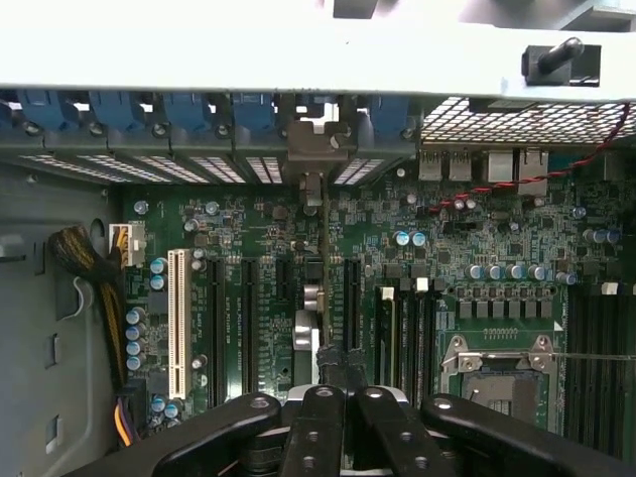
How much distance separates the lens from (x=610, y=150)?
224 millimetres

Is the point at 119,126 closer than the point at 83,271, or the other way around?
the point at 119,126

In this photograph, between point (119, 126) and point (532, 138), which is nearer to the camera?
point (119, 126)

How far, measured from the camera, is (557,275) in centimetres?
25.0

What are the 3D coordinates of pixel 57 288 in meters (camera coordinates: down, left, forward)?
(0.023, 0.121, 0.182)

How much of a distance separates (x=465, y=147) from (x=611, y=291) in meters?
0.125

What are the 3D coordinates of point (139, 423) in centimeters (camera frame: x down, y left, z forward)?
(10.6, 10.3, 22.5)

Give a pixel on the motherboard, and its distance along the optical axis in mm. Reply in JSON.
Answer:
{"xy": [399, 258], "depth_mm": 245}

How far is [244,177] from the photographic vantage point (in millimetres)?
204

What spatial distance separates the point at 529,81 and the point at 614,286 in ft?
0.650

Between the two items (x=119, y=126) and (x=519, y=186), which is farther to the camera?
(x=519, y=186)

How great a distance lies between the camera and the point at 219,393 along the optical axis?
0.784ft

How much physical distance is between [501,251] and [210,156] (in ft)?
0.623

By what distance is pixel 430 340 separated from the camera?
24.5 centimetres

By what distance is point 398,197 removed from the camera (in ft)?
0.801

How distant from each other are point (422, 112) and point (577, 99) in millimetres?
48

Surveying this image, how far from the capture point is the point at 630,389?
0.837 feet

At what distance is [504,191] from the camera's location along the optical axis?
23.0 centimetres
